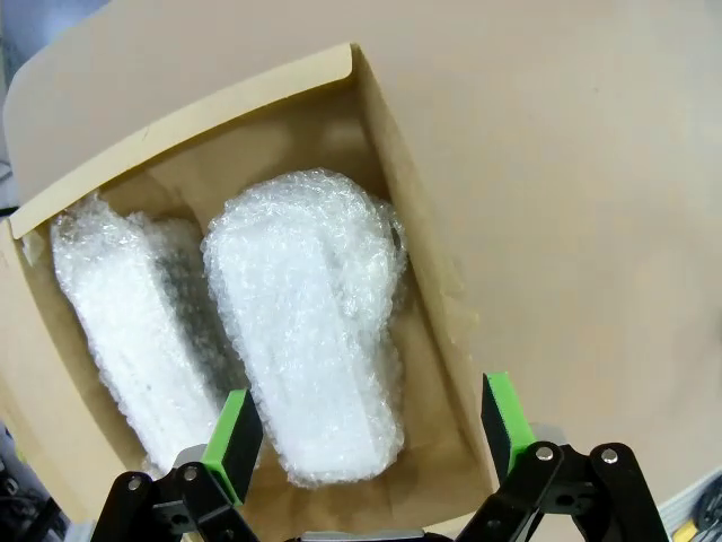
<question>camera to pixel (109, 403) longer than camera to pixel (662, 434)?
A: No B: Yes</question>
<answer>A: No</answer>
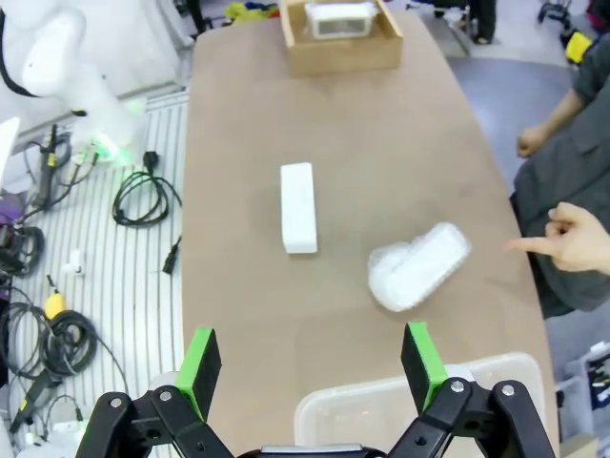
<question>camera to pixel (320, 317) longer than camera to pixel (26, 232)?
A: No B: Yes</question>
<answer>A: No</answer>
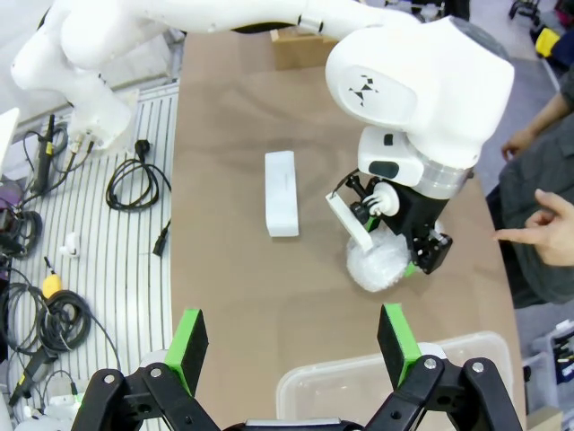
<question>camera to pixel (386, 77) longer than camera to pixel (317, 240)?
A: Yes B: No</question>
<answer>B: No</answer>
